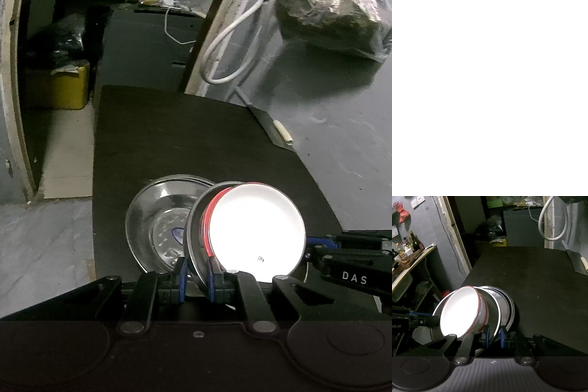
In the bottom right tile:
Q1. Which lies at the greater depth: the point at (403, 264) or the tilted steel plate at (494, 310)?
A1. the point at (403, 264)

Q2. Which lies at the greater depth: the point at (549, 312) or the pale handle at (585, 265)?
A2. the pale handle at (585, 265)

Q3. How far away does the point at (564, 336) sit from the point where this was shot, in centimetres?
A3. 20.1 centimetres

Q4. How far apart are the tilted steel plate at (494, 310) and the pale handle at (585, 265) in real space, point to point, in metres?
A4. 0.436 metres

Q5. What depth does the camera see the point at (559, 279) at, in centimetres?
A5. 31.8 centimetres

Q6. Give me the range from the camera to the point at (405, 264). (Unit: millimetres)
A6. 737 millimetres

